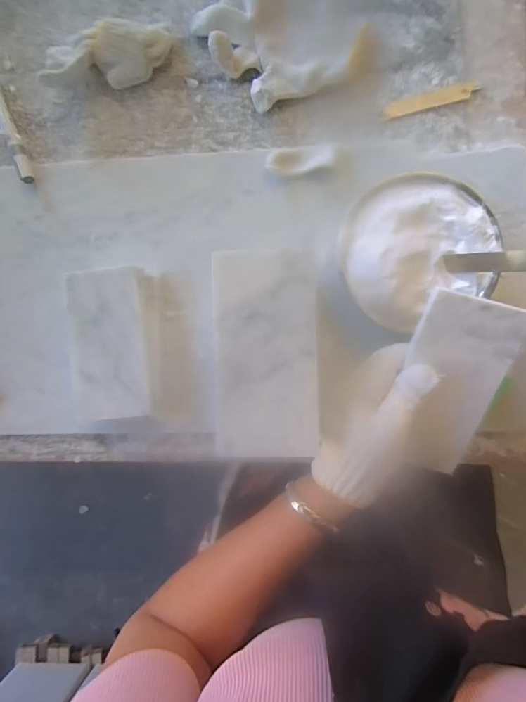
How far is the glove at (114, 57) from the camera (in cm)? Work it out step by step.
Edge pixels: (46, 51), (166, 59)
Actual size ≈ 12.9 cm
Size in the image = sqrt((166 - 46)^2 + (59 - 51)^2) = 120 px
Focal length ≈ 400 px
Distance from the camera = focal length * actual size / size in the image = 400 * 12.9 / 120 = 43.0 cm
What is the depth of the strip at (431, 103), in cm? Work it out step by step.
Edge pixels: (383, 112), (479, 87)
Actual size ≈ 10.4 cm
Size in the image = sqrt((479 - 383)^2 + (112 - 87)^2) = 99 px
Distance from the camera = focal length * actual size / size in the image = 400 * 10.4 / 99 = 42.0 cm
